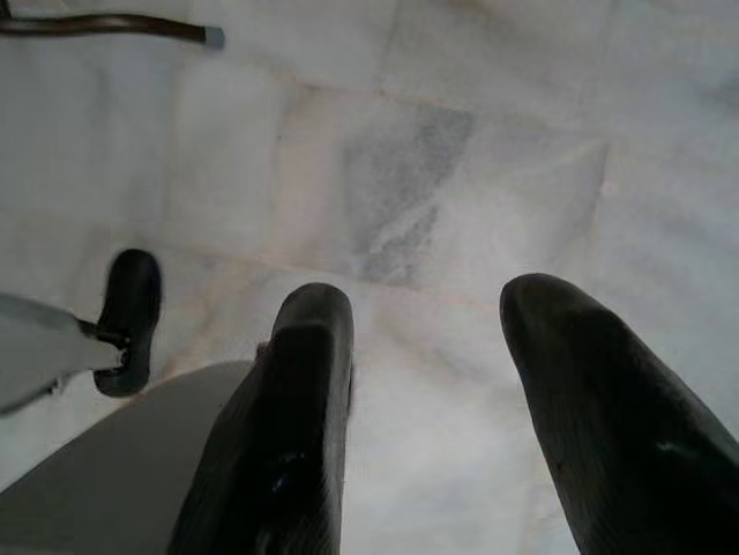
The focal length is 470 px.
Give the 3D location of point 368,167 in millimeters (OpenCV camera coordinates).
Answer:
(0, -137, 601)

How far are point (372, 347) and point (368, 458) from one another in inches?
5.74

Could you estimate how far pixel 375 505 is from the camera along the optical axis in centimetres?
61.1

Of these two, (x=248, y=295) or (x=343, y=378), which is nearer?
(x=343, y=378)

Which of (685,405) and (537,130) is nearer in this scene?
(685,405)

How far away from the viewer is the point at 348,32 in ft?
1.950

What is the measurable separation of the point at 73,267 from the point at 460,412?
54.4 cm

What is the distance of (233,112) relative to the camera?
1.970 ft

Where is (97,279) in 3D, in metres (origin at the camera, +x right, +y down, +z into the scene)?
(-0.359, 0.007, 0.615)

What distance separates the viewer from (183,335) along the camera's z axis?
0.614m

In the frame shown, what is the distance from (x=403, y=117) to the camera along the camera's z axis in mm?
597

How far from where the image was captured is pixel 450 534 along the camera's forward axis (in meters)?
0.609

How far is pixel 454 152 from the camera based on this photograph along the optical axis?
0.598m

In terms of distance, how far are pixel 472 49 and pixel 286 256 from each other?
357 millimetres

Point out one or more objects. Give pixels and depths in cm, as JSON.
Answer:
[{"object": "tiled floor", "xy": [404, 174], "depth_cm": 60.0}]

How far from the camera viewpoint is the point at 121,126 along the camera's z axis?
60.4 cm

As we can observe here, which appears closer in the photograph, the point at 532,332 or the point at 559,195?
the point at 532,332

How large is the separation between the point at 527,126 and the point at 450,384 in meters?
0.346
